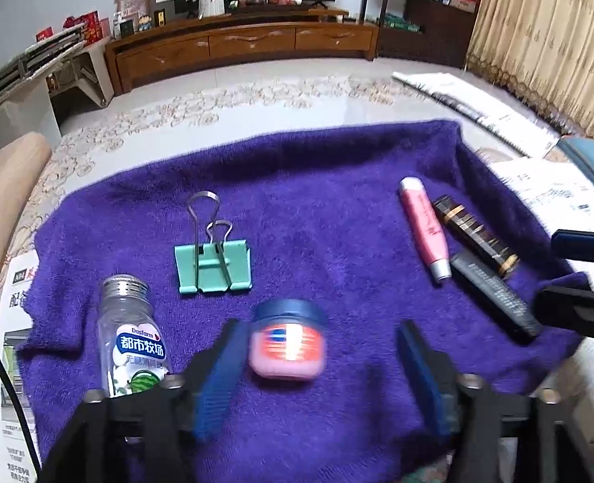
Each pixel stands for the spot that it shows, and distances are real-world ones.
Question: Can you measure the spot at pixel (214, 260) to the spot at pixel (338, 422)?
Answer: 4.0 inches

Question: Can you measure the spot at pixel (308, 175) to the spot at pixel (282, 184)?
Answer: 0.9 inches

Question: Can you measure the spot at pixel (338, 473) to the spot at pixel (99, 135)?
Answer: 16.3 inches

Question: Compute the depth of the spot at pixel (338, 473) in camera coordinates.
Answer: 3.8 inches

Question: From the camera, how far is the spot at pixel (99, 135)?
Answer: 11.5 inches

Question: How far off is the spot at pixel (282, 184) from whoever took this picture?
Answer: 8.3 inches

Question: How far away does the spot at pixel (338, 422) sit from the point where this was shot?
Answer: 4.5 inches

